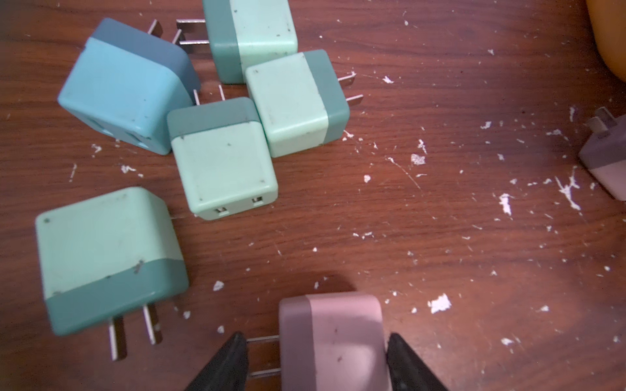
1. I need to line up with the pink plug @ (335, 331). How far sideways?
right by 0.8 cm
